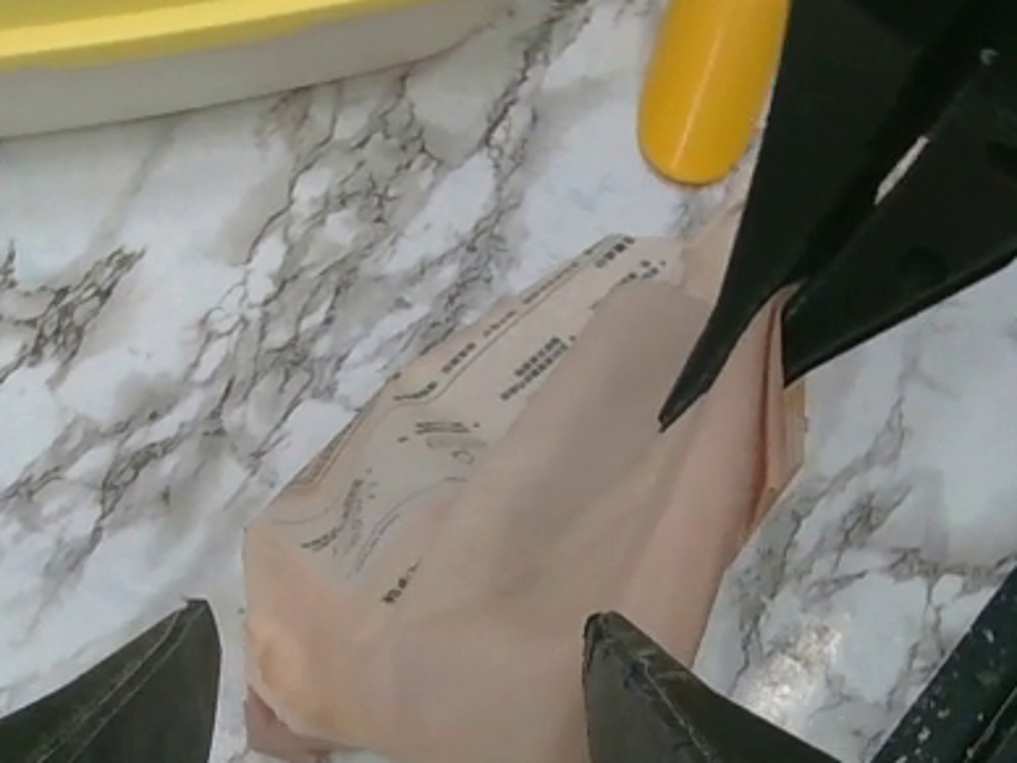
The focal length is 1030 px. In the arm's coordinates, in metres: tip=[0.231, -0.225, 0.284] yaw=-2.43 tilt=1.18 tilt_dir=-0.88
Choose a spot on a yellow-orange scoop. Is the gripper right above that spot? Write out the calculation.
Yellow-orange scoop: pixel (729, 3)
Where the gripper would land: (393, 761)
Offset right in the image ≈ 0.147 m
Offset up in the image ≈ 0.328 m
Image right, in the arm's axes = (cos(yaw), sin(yaw)) = (cos(-2.43), sin(-2.43)) = (-0.757, -0.653)
Image up, in the arm's axes = (-sin(yaw), cos(yaw)) = (0.653, -0.757)
Move = offset right × image right + offset up × image up = 0.147 × (-0.757, -0.653) + 0.328 × (0.653, -0.757) = (0.103, -0.344) m
Target = tip + move = (0.231, -0.225) + (0.103, -0.344) = (0.334, -0.569) m
Distance to move = √(0.103² + (-0.344)²) = 0.359 m
Lined up (within 0.02 m)? 0.359 ≥ 0.02, so no
